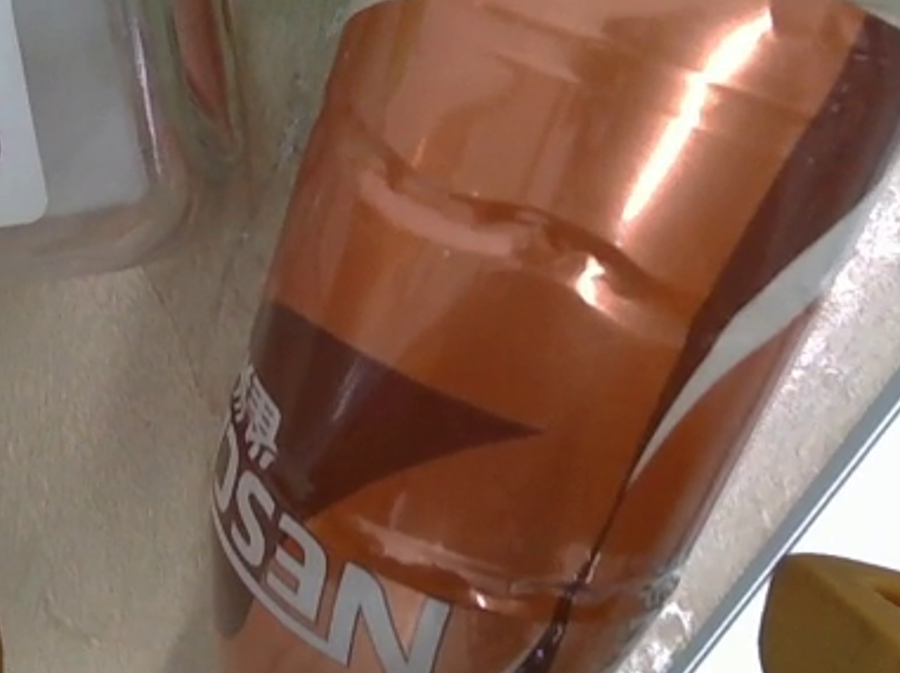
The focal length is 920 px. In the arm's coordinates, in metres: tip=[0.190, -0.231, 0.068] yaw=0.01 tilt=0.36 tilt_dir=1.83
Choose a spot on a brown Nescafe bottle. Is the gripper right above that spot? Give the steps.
Brown Nescafe bottle: pixel (612, 128)
Where the gripper would land: (371, 601)
Gap right in the picture ≈ 0.021 m
Gap up in the picture ≈ 0.047 m
Picture right, in the arm's axes = (cos(yaw), sin(yaw)) = (cos(0.01), sin(0.01)) = (1.000, 0.010)
Picture up, in the arm's axes = (-sin(yaw), cos(yaw)) = (-0.010, 1.000)
Move = gap right × picture right + gap up × picture up = 0.021 × (1.000, 0.010) + 0.047 × (-0.010, 1.000) = (0.021, 0.047) m
Goal = tip + move = (0.190, -0.231) + (0.021, 0.047) = (0.211, -0.184) m
Length of the move = √(0.021² + 0.047²) = 0.051 m
Lined up (within 0.02 m)? 0.051 ≥ 0.02, so no
